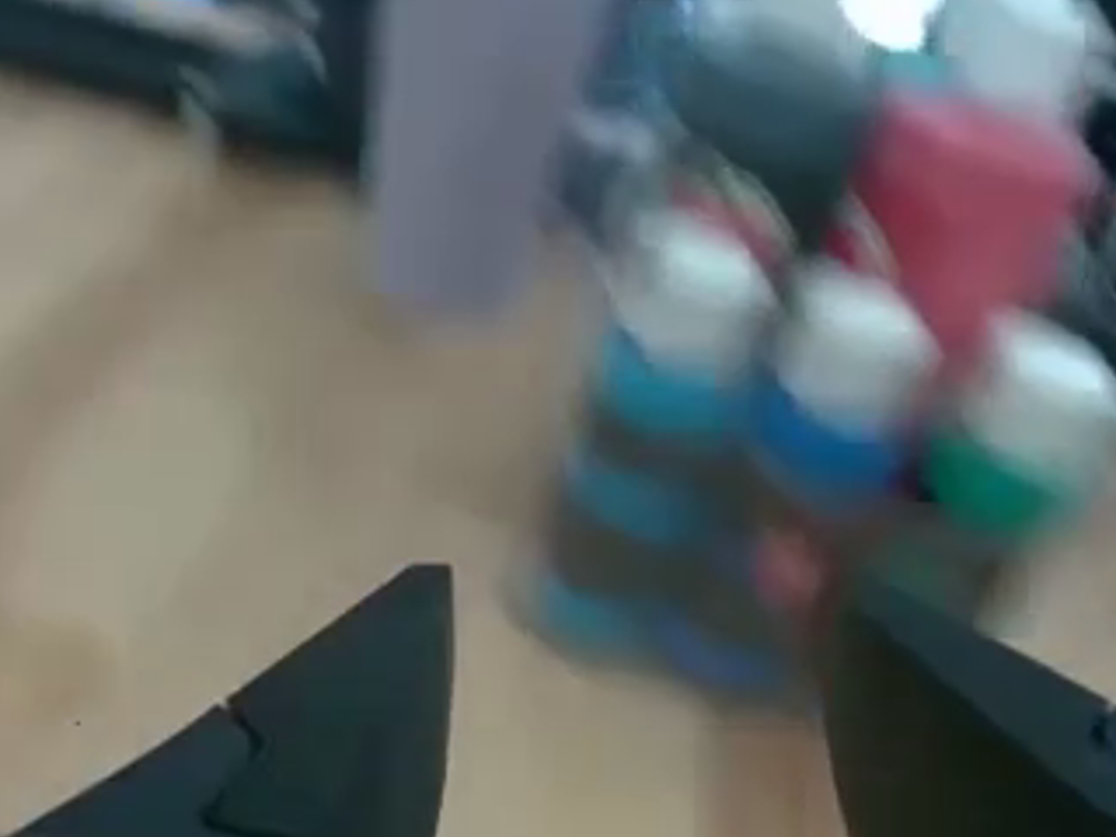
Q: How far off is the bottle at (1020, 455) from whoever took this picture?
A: 0.239 meters
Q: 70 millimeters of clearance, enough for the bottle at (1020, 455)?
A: yes
